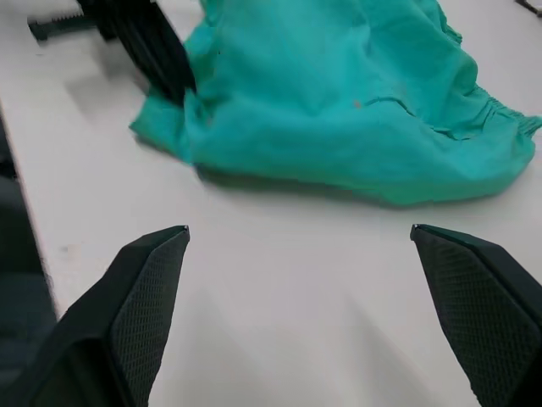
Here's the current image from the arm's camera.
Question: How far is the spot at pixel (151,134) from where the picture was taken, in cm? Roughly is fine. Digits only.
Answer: 21

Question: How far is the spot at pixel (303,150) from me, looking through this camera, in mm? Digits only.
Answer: 192

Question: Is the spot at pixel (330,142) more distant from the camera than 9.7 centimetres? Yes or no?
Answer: Yes.

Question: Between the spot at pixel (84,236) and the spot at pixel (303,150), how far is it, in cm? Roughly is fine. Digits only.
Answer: 13

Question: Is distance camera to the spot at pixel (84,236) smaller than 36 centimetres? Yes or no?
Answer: Yes.

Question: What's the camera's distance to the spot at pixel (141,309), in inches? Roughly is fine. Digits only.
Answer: 3

